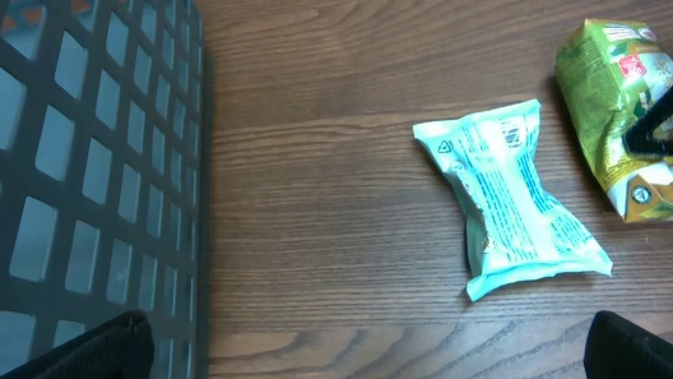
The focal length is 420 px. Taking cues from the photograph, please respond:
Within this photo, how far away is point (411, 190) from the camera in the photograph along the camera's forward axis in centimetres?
29.4

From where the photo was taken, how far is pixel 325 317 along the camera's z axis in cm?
27.3

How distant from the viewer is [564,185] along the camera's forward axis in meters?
0.272

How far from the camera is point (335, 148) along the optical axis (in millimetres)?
321

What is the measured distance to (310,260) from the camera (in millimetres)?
290

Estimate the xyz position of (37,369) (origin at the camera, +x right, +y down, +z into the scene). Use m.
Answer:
(-0.047, 0.028, 0.068)

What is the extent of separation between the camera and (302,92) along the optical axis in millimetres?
349

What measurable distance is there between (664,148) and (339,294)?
0.208 m

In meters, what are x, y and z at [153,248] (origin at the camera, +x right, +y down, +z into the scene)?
(-0.090, 0.029, 0.209)

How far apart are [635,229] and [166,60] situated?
0.312m

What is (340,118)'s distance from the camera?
330 mm

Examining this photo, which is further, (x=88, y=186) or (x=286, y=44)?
(x=286, y=44)

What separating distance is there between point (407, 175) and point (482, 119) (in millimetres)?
65

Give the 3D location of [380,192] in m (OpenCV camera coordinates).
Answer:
(0.032, 0.002, 0.299)

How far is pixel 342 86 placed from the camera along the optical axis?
0.343 m

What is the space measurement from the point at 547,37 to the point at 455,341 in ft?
0.809

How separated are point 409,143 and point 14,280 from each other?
0.244 m

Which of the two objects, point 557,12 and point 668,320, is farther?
point 557,12

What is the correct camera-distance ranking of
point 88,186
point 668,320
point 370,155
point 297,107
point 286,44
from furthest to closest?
1. point 286,44
2. point 297,107
3. point 370,155
4. point 668,320
5. point 88,186

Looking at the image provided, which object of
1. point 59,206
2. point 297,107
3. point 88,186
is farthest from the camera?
point 297,107

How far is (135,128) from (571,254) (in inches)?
9.54

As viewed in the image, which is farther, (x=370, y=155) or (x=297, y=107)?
(x=297, y=107)

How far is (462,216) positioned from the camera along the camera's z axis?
10.98 inches
